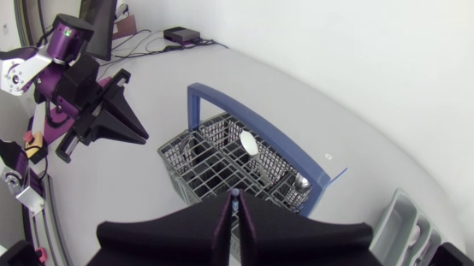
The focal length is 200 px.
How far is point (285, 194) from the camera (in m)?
0.25
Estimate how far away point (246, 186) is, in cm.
25.1
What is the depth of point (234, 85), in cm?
64.3
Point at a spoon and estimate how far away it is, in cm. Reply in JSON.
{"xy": [248, 141], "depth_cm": 28.0}
